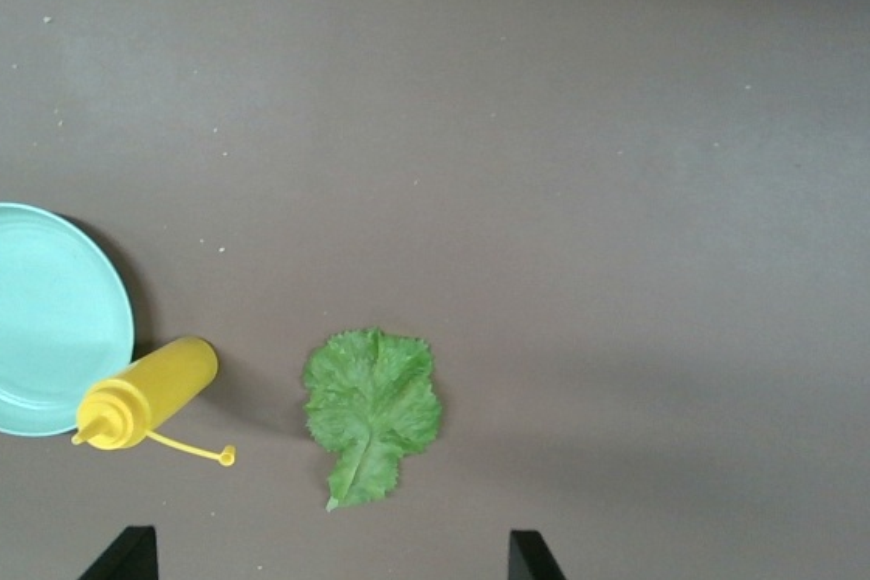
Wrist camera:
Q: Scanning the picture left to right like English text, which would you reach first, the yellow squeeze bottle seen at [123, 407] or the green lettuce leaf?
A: The yellow squeeze bottle
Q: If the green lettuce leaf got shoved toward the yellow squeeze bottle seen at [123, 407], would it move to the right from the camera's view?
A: No
